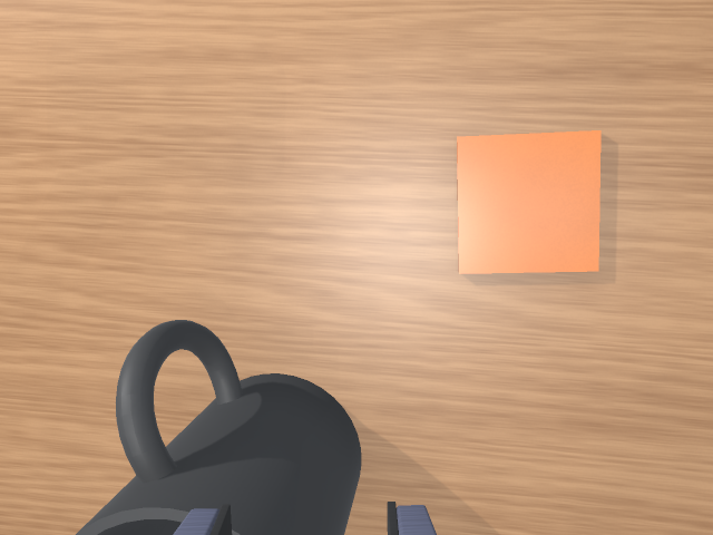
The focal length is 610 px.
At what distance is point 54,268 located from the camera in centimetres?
25.7

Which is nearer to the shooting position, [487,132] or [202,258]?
[487,132]

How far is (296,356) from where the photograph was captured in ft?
0.816

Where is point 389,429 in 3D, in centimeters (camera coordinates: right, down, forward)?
(1.3, 6.6, 24.8)

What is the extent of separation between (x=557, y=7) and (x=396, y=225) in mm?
98

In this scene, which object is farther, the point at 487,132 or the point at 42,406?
the point at 42,406

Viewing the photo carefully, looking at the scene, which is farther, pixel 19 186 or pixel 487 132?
pixel 19 186

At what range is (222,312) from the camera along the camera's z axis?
0.250 meters

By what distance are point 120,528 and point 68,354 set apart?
9.7 cm

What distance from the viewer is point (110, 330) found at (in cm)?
25.8

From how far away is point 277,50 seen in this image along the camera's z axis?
233 millimetres

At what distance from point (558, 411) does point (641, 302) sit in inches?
2.06

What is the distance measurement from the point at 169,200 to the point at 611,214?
17.1 centimetres

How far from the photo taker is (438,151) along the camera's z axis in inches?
9.06

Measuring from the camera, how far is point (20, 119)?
250 mm

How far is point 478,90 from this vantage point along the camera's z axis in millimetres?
225

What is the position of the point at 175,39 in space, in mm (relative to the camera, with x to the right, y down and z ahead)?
(-70, -88, 237)
